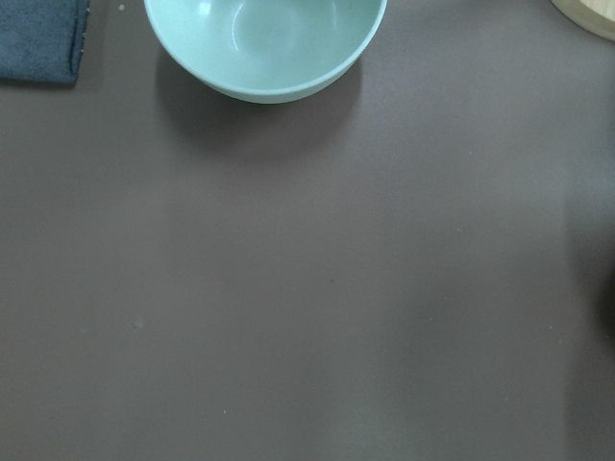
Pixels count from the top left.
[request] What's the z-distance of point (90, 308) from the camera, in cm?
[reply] roughly 28.1 cm
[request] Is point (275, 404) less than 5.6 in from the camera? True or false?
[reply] false
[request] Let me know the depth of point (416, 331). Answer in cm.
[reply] roughly 28.0 cm
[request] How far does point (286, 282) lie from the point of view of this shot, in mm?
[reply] roughly 283 mm
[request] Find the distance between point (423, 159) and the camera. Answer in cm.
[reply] roughly 29.1 cm
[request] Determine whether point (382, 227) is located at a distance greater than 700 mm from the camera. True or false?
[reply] false
